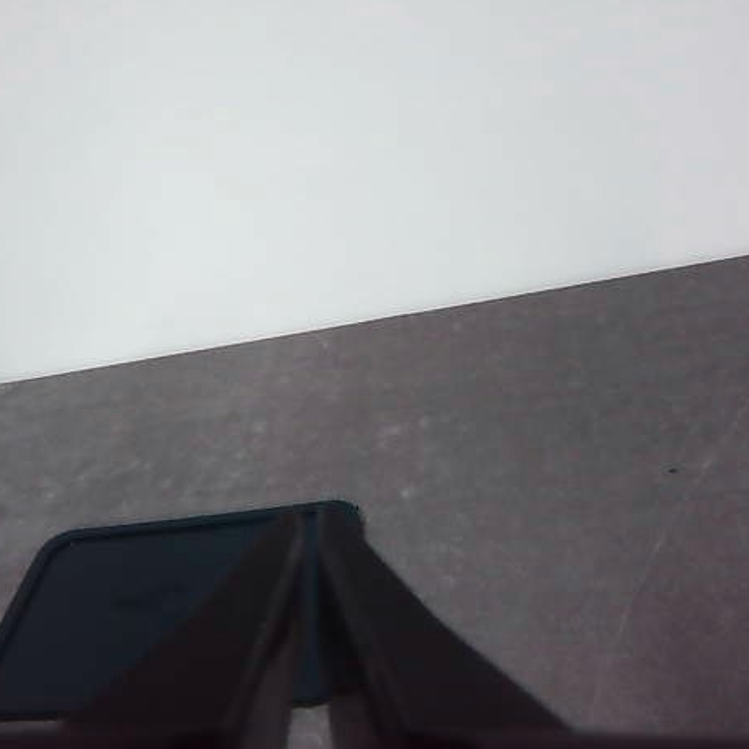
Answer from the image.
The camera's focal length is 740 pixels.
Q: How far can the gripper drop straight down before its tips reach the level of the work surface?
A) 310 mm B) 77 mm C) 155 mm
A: A
